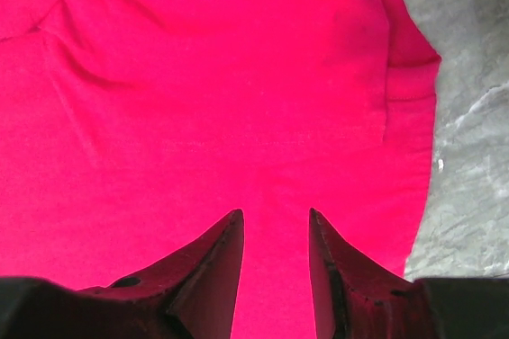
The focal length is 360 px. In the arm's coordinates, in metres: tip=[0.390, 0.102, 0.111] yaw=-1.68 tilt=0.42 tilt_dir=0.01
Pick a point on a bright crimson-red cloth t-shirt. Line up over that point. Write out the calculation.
Bright crimson-red cloth t-shirt: at (170, 95)
Where the gripper would land: (288, 141)
Gap right in the picture ≈ -0.073 m
Gap up in the picture ≈ 0.030 m
Picture right, in the arm's axes = (cos(yaw), sin(yaw)) = (cos(-1.68), sin(-1.68)) = (-0.109, -0.994)
Picture up, in the arm's axes = (-sin(yaw), cos(yaw)) = (0.994, -0.109)
Move = gap right × picture right + gap up × picture up = -0.073 × (-0.109, -0.994) + 0.030 × (0.994, -0.109) = (0.038, 0.069) m
Goal = tip + move = (0.390, 0.102) + (0.038, 0.069) = (0.428, 0.171) m
Length of the move = √(0.038² + 0.069²) = 0.079 m
Lined up before moving (within 0.02 m)? 0.079 ≥ 0.02, so no
